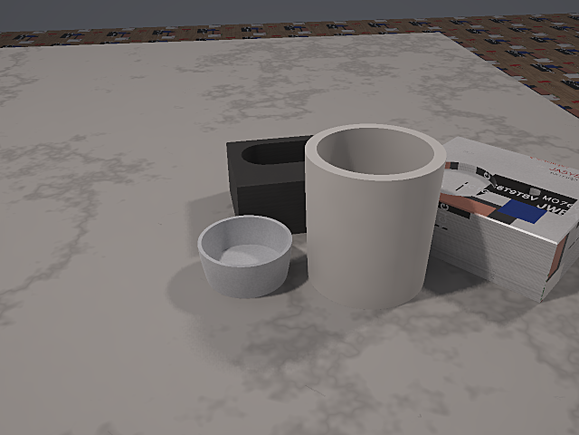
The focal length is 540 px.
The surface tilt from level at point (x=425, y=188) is 89 deg.
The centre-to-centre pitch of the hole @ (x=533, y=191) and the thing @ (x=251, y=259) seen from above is 11.5cm.
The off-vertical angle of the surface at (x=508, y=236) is 0 deg.
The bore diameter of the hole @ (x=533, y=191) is 0.6cm.
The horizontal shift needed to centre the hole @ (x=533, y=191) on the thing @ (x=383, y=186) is 6.9cm.
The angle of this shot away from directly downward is 59 deg.
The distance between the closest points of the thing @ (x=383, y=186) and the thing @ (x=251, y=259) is 0.6cm.
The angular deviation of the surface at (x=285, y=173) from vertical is 90 deg.
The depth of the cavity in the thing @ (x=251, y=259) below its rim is 1.2cm.
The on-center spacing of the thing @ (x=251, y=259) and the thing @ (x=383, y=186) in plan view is 4.7cm.
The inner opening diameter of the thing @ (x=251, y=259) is 3.3cm.
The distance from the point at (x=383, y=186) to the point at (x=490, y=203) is 6.3cm.
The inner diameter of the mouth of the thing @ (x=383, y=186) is 4.0cm.
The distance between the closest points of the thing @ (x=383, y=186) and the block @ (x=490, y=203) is 0.4cm.
